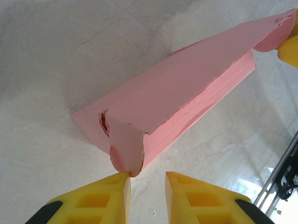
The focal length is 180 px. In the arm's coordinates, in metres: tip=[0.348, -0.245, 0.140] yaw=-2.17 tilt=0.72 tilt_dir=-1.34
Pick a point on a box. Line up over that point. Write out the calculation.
Box: at (186, 93)
Going straight down, the gripper lands at: (90, 150)
Gap right in the picture ≈ 0.018 m
Gap up in the picture ≈ 0.045 m
Picture right, in the arm's axes = (cos(yaw), sin(yaw)) = (cos(-2.17), sin(-2.17)) = (-0.564, -0.826)
Picture up, in the arm's axes = (-sin(yaw), cos(yaw)) = (0.826, -0.564)
Move = gap right · picture right + gap up · picture up = 0.018 · (-0.564, -0.826) + 0.045 · (0.826, -0.564) = (0.027, -0.040) m
Goal = tip + move = (0.348, -0.245) + (0.027, -0.040) = (0.375, -0.285) m
Length of the move = √(0.027² + (-0.040)²) = 0.048 m
Lined up already (within 0.02 m)? 0.048 ≥ 0.02, so no
